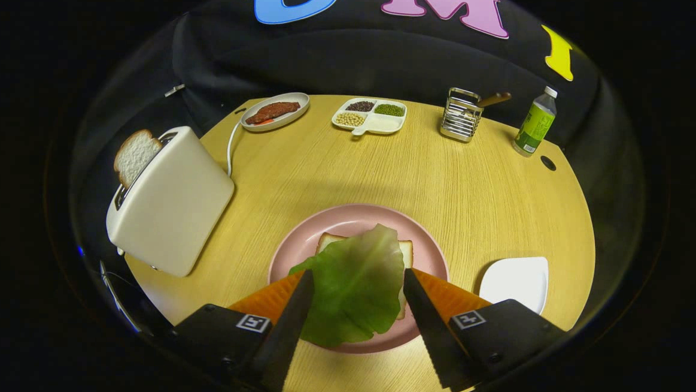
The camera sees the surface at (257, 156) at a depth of 0.395 meters.
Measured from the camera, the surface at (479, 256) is 0.211 meters away.
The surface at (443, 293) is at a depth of 0.096 meters.
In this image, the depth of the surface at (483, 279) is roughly 0.185 meters.
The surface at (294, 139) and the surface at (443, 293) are 0.430 meters apart.
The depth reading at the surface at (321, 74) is 0.531 meters.
